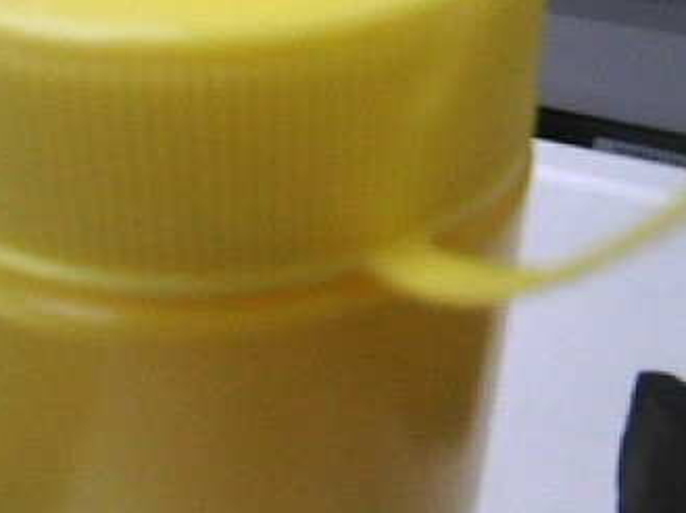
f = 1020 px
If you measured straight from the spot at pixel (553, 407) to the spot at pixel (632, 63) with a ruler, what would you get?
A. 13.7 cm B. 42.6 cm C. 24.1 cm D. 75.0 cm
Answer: A
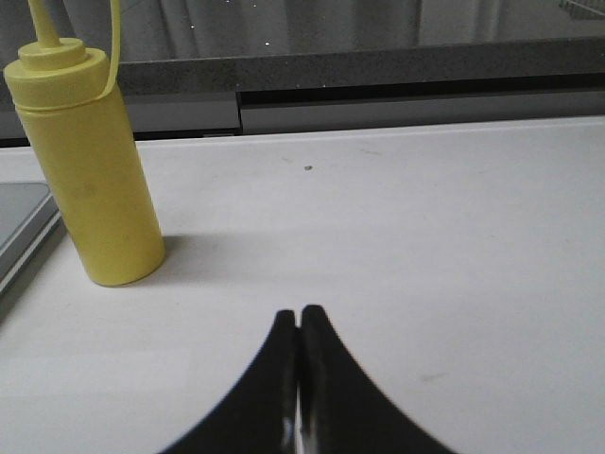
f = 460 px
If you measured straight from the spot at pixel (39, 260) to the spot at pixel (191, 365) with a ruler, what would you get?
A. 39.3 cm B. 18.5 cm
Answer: B
